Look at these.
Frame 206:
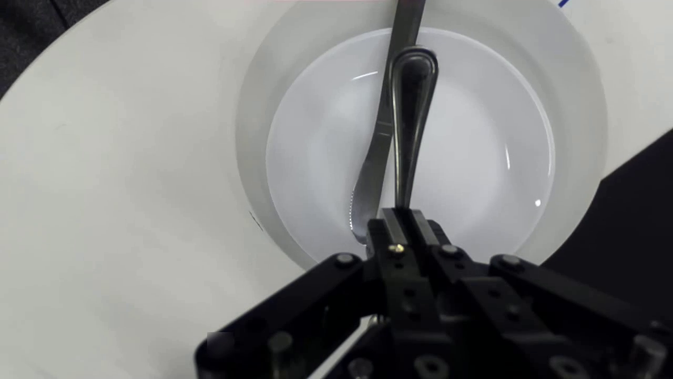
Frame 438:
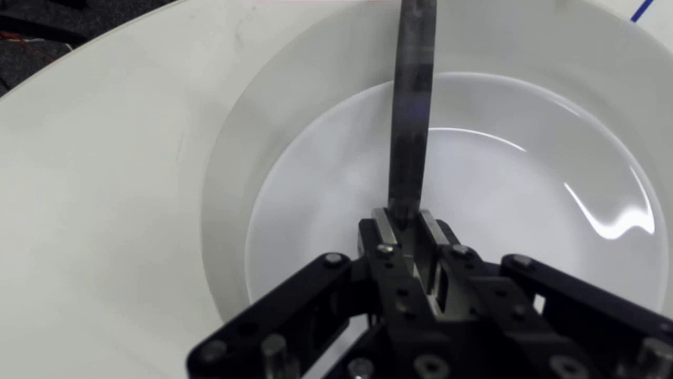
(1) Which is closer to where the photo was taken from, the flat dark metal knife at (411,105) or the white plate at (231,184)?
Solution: flat dark metal knife
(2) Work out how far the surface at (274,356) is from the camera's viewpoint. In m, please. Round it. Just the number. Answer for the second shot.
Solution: 0.08
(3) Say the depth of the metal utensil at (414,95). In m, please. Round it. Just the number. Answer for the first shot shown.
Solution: 0.16
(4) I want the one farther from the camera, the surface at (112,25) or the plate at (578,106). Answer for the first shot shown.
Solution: surface at (112,25)
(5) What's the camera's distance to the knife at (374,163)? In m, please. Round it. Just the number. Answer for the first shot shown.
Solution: 0.27
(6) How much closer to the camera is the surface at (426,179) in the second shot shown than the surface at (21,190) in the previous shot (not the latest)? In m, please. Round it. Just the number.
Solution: 0.19
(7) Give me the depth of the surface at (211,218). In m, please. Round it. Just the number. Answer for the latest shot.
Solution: 0.20
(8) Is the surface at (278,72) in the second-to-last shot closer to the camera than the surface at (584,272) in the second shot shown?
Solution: no
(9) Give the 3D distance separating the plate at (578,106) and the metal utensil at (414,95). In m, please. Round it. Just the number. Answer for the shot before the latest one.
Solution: 0.13
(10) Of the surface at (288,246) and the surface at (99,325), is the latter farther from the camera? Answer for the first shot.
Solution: yes
